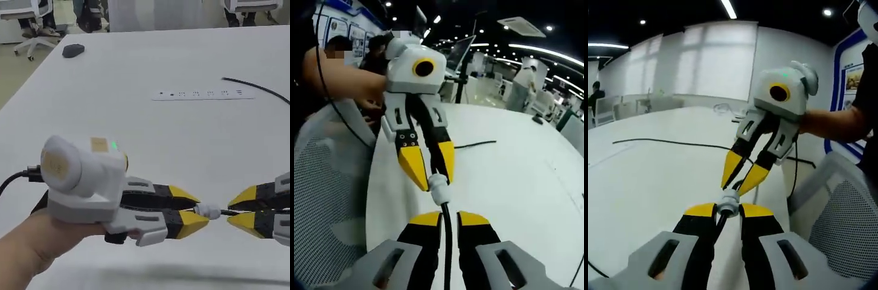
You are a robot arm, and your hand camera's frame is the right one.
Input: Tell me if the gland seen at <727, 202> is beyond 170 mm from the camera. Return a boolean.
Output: false
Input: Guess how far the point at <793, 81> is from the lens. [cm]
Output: 12.6 cm
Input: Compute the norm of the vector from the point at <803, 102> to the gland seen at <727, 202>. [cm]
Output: 14.8 cm
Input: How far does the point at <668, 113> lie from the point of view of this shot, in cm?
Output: 116.1 cm
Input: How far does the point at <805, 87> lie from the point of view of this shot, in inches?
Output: 5.3 in
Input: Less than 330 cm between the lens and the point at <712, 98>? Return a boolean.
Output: true
